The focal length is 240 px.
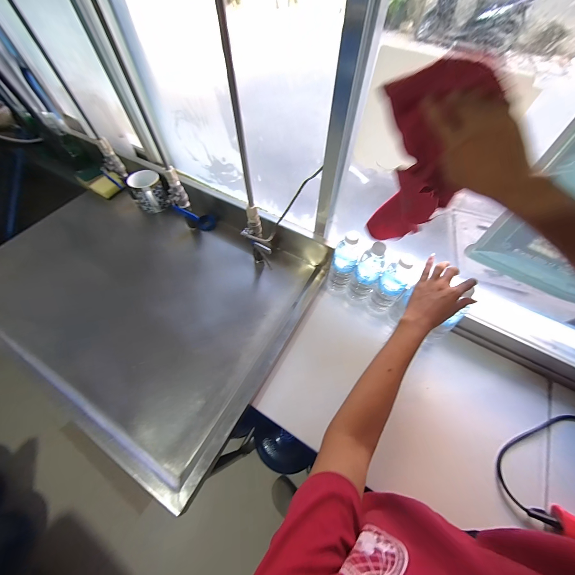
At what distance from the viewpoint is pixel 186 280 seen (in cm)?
70.9

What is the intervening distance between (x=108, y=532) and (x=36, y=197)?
137.8 cm

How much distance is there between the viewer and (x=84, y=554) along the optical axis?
3.084 ft

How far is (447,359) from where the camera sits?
23.75 inches

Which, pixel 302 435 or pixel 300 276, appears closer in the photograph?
pixel 302 435

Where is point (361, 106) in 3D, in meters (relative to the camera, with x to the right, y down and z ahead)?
(0.123, -0.303, 0.409)

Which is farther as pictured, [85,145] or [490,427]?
[85,145]

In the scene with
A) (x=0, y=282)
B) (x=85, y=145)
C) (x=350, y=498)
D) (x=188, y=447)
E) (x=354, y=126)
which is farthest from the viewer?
(x=85, y=145)

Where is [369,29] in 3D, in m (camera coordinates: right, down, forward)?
(0.110, -0.348, 0.330)

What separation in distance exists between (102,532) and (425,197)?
161.2 centimetres

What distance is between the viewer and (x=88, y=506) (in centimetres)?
103.4

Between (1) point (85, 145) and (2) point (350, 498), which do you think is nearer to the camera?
(2) point (350, 498)

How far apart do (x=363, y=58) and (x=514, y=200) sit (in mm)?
287

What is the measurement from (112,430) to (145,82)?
0.85 meters

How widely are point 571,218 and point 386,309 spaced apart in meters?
0.42

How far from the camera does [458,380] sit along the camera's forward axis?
582 mm

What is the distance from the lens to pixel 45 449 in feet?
3.68

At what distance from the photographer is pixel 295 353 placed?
620mm

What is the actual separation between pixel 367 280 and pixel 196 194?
576 mm

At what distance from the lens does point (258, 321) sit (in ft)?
2.04

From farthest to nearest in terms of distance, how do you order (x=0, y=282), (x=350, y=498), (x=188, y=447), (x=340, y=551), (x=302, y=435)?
(x=0, y=282) > (x=302, y=435) > (x=188, y=447) > (x=350, y=498) > (x=340, y=551)

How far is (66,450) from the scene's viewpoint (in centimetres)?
112.5

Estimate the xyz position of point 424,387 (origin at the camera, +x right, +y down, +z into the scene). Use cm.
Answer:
(31.8, 23.1, 56.6)
